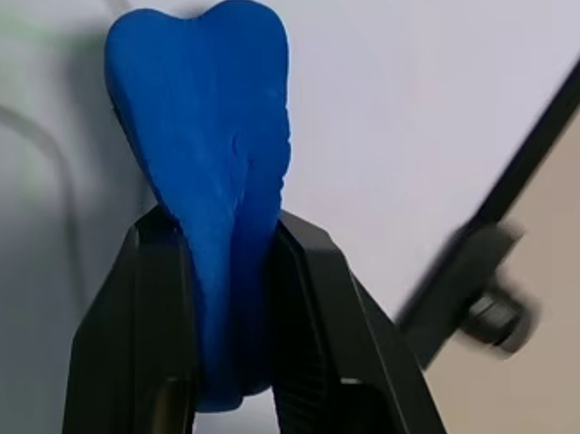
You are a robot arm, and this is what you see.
Input: Say the depth of the eraser at column 203, row 135. Report lengths in centimetres. Just the number.
Output: 11.7
Input: Tell me the distance from the camera to the small black knob at column 494, row 315. Report lengths in centimetres. Just the number.
Output: 17.7
Input: Okay, the spot at pixel column 239, row 284 versus the spot at pixel column 12, row 241: which one's closer to the camera?
Output: spot at pixel column 239, row 284
